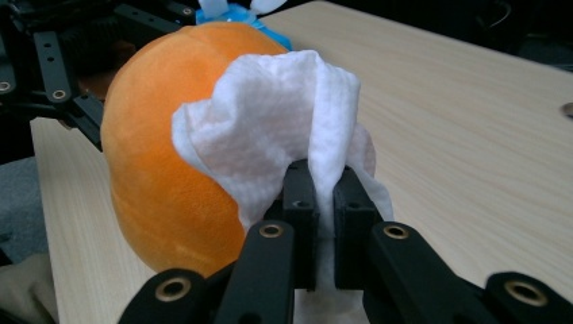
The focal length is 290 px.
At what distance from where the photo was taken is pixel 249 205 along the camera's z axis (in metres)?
0.089

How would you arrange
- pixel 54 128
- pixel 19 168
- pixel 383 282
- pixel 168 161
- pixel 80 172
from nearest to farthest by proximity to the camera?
pixel 383 282 → pixel 168 161 → pixel 80 172 → pixel 54 128 → pixel 19 168

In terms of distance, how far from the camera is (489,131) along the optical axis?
31.4 centimetres

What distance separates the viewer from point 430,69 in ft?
1.369

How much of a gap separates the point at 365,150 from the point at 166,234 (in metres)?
0.082

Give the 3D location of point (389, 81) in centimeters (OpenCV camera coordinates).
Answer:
(14.2, -11.0, 40.3)

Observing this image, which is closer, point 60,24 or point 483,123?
point 60,24

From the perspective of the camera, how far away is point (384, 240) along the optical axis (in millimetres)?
66

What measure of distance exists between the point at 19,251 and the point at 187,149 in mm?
1398

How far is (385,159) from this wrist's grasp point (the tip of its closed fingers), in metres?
0.207

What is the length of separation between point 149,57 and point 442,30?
5.987 feet

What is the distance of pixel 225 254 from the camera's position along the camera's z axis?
99 mm

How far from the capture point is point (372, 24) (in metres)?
0.549

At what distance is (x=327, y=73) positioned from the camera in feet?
0.315

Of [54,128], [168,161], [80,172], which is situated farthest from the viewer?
[54,128]

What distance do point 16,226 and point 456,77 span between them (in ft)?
5.034

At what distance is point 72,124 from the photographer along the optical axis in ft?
0.451

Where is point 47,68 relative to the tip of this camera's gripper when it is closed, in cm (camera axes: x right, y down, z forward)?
(-12.0, -5.0, 2.4)

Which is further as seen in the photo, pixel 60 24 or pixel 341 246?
pixel 60 24

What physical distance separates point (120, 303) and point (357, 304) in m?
0.207

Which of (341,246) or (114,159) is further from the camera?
(114,159)

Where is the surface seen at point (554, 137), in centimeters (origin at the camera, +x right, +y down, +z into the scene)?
(27.6, -2.6, 30.1)

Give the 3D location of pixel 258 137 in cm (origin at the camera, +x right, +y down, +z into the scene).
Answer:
(-0.8, -0.7, 8.7)

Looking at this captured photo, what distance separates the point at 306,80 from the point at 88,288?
0.795 ft

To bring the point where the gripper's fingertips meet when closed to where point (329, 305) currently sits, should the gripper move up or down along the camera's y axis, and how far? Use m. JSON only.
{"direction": "down", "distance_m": 0.034}

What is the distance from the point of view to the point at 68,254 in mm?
250

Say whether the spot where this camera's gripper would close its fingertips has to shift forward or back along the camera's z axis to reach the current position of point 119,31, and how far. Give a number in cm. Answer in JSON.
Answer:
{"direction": "forward", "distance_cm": 6.4}
